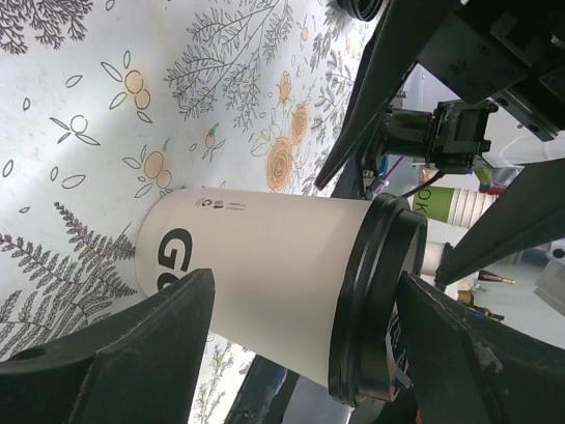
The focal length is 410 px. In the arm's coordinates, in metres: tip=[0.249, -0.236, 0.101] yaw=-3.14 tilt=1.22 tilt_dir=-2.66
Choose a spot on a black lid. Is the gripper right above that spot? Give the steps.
Black lid: pixel (389, 247)
Where the gripper would land: (261, 270)
Error right in the image ≈ 0.010 m
Error up in the image ≈ 0.014 m
Image right, in the arm's axes = (cos(yaw), sin(yaw)) = (cos(-3.14), sin(-3.14)) = (-1.000, -0.002)
Image up, in the arm's axes = (-sin(yaw), cos(yaw)) = (0.002, -1.000)
Move = error right · image right + error up · image up = 0.010 · (-1.000, -0.002) + 0.014 · (0.002, -1.000) = (-0.010, -0.014) m
Target = tip + move = (0.249, -0.236) + (-0.010, -0.014) = (0.239, -0.250) m
Distance to move = √((-0.010)² + (-0.014)²) = 0.017 m
Lined up (within 0.02 m)? 0.017 < 0.02, so yes
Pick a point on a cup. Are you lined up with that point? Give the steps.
Cup: pixel (303, 265)
Where the gripper would land: (261, 270)
Error right in the image ≈ -0.001 m
Error up in the image ≈ 0.007 m
Image right, in the arm's axes = (cos(yaw), sin(yaw)) = (cos(-3.14), sin(-3.14)) = (-1.000, -0.002)
Image up, in the arm's axes = (-sin(yaw), cos(yaw)) = (0.002, -1.000)
Move = error right · image right + error up · image up = -0.001 · (-1.000, -0.002) + 0.007 · (0.002, -1.000) = (0.001, -0.007) m
Target = tip + move = (0.249, -0.236) + (0.001, -0.007) = (0.250, -0.243) m
Distance to move = √(0.001² + (-0.007)²) = 0.007 m
Lined up (within 0.02 m)? 0.007 < 0.02, so yes
